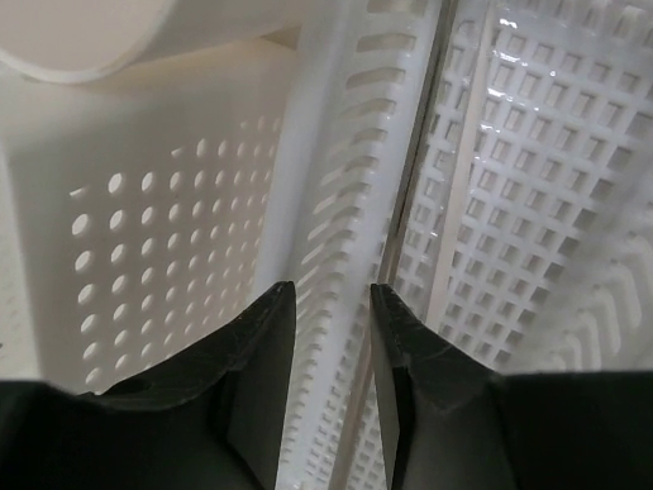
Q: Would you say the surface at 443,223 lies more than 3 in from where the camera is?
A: Yep.
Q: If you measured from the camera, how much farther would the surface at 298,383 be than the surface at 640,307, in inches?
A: 3.0 in.
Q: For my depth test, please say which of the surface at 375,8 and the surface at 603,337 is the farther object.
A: The surface at 603,337.
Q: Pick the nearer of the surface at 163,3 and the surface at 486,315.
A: The surface at 163,3.
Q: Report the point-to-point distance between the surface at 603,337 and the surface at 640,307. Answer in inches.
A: 0.6 in.
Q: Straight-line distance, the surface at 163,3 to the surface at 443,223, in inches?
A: 4.2 in.
